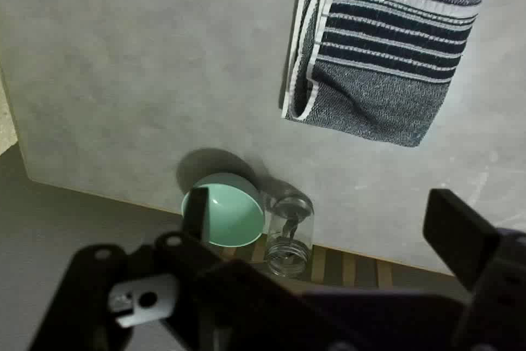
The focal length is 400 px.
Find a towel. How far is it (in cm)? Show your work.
Pixel: (387, 12)
Edges: (293, 33), (458, 62)
Apparent size = sqrt((458 - 293)**2 + (62 - 33)**2) = 168 px
Real size ~ 21.5 cm
Depth = focal length * real size / apparent size = 400 * 21.5 / 168 = 51.2 cm
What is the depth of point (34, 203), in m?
0.90
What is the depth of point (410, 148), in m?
0.64
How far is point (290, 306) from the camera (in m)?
0.08
